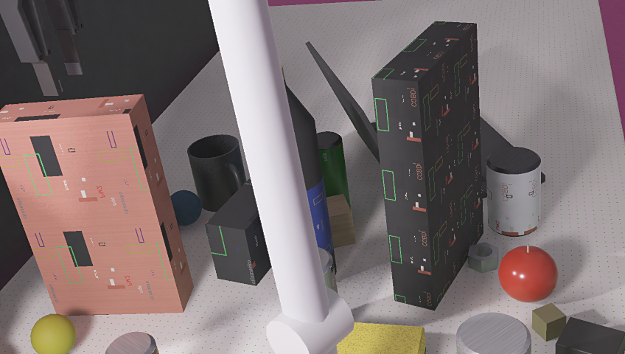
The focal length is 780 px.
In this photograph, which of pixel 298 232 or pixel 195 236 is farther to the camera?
pixel 195 236

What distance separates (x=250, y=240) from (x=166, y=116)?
2.168 ft

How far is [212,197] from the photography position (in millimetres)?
1271

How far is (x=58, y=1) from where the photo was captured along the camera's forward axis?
0.816m

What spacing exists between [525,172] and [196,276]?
0.486 m

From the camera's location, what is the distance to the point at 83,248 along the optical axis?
3.373 feet

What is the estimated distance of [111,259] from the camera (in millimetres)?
1033

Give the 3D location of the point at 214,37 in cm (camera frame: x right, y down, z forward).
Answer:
(-25.3, -36.0, 201.5)

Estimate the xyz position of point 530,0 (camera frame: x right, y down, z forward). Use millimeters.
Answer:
(550, -446, 1978)

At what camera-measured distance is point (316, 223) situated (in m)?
1.025

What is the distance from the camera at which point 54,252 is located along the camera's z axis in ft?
3.406

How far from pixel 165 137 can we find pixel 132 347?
2.630 ft

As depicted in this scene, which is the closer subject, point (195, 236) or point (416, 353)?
point (416, 353)

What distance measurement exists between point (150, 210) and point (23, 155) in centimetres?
16.8

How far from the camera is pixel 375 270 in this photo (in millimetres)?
1090

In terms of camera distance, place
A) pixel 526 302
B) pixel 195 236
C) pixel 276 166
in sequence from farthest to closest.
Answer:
1. pixel 195 236
2. pixel 526 302
3. pixel 276 166

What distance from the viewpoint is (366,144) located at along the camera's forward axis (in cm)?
141.0

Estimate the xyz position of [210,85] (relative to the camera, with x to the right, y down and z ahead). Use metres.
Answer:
(-0.231, -0.208, 1.772)

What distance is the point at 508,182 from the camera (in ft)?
3.504

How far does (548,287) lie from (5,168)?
68.8cm

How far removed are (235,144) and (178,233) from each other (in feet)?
0.887

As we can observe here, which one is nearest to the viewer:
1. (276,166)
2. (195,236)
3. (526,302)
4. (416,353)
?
(276,166)
